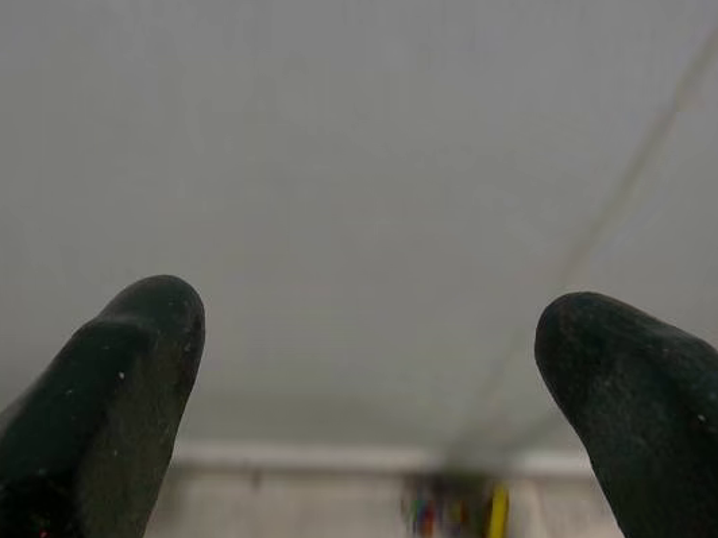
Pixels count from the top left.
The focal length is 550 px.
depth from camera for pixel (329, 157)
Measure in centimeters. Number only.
28.1
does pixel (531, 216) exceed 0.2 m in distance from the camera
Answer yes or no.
Yes.
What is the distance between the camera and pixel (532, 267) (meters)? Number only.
0.364
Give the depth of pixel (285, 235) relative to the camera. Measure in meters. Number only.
0.331
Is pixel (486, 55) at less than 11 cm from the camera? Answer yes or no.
No.
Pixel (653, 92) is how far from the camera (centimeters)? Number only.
25.5
